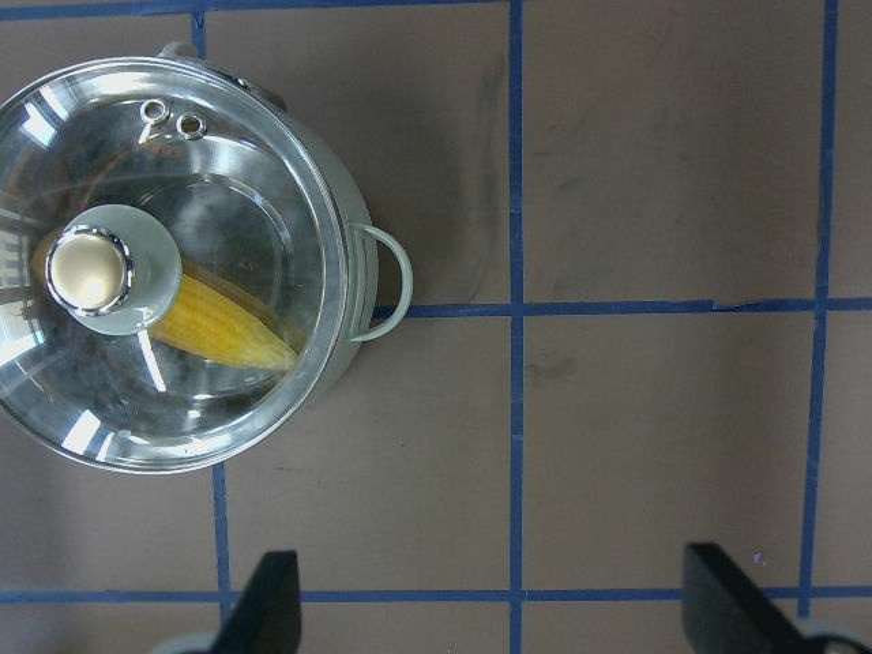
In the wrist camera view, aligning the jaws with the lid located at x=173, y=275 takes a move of 151 mm left and 69 mm up.
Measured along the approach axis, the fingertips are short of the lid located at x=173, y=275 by 176 mm.
